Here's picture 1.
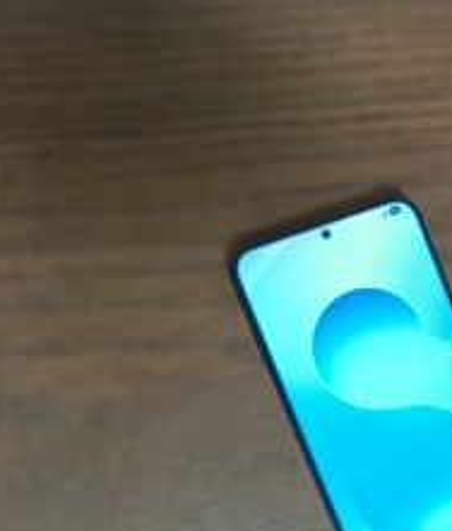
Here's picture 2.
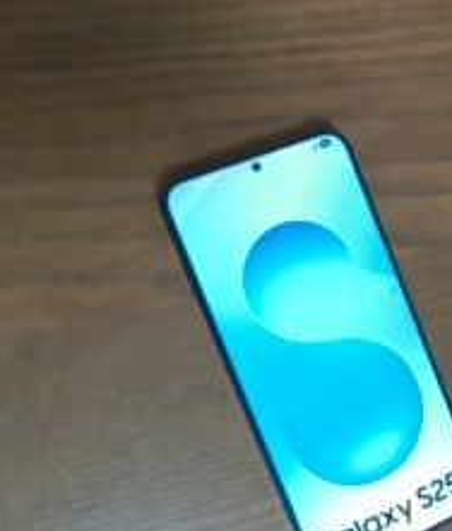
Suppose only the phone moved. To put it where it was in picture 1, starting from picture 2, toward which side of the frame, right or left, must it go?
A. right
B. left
A. right
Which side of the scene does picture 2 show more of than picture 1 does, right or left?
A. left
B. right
B. right
